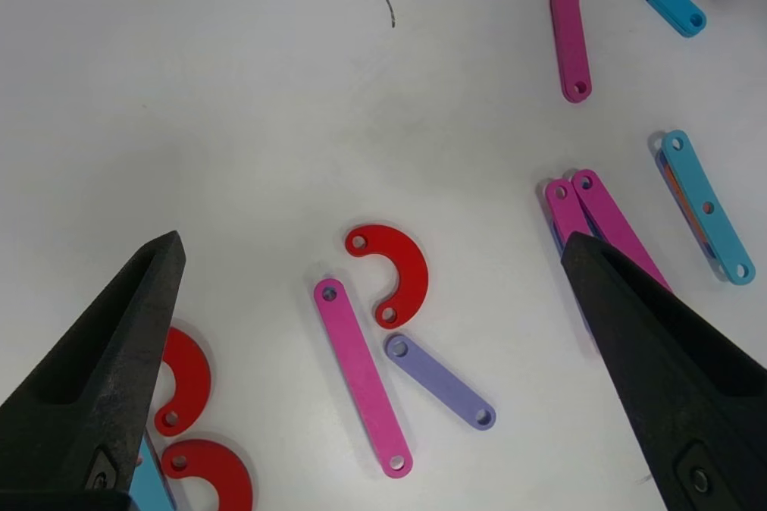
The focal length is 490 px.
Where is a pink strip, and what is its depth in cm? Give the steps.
Position in the image: (352, 353)
Endpoints: (323, 281), (402, 476)
Apparent size = sqrt((402 - 323)**2 + (476 - 281)**2) = 210 px
Real size ~ 13.1 cm
Depth = focal length * real size / apparent size = 490 * 13.1 / 210 = 30.6 cm
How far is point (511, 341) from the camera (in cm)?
32.9
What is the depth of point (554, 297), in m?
0.335
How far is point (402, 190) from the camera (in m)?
0.328
